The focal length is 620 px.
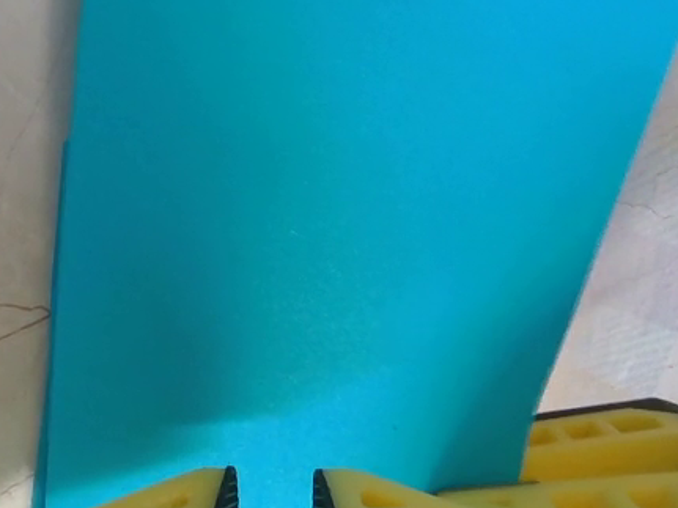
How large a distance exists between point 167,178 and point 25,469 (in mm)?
50

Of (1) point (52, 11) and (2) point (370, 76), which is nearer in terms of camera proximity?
(1) point (52, 11)

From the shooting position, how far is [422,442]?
125 mm

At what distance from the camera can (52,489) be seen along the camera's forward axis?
0.299ft

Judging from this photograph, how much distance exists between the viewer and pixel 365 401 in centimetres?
11.5

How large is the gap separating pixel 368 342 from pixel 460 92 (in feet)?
0.150

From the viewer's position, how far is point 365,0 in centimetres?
9.5

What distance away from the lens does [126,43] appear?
0.078 meters

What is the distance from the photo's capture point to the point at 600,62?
12.3 cm

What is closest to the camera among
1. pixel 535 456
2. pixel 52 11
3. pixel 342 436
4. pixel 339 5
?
pixel 52 11

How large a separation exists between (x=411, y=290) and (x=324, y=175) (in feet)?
0.092

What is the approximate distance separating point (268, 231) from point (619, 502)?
0.272ft

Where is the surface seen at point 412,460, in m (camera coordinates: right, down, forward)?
(0.015, 0.041, 0.125)

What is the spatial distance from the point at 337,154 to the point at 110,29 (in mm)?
39

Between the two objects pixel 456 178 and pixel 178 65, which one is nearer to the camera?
pixel 178 65

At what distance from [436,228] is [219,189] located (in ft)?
0.136

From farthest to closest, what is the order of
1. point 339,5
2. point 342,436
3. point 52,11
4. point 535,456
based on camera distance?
point 535,456
point 342,436
point 339,5
point 52,11

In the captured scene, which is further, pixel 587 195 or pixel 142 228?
pixel 587 195

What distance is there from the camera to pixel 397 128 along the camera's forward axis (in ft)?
0.339

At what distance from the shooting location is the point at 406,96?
4.04 inches

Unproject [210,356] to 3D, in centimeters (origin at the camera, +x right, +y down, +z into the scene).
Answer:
(-2.1, 1.7, 9.8)

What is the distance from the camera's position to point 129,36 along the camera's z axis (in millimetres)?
78

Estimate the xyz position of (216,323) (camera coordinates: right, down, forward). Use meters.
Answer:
(-0.020, 0.011, 0.097)
